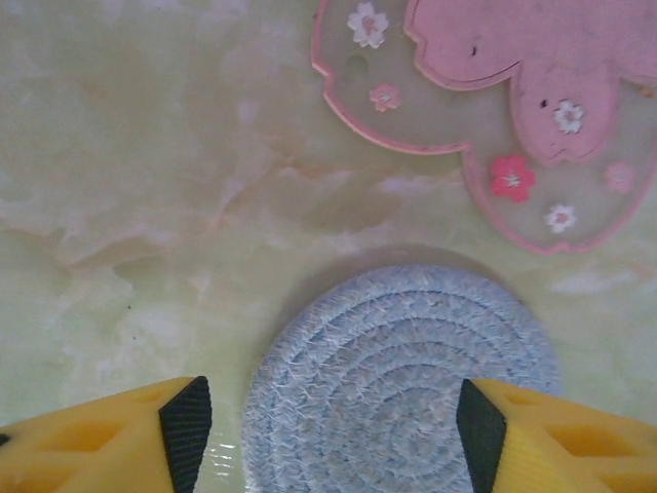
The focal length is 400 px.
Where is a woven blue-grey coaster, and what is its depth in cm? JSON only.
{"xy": [350, 411], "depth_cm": 12.7}
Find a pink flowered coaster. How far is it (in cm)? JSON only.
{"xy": [535, 91], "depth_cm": 12.6}
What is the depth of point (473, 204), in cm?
12.8
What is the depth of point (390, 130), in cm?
12.3
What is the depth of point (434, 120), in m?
0.123
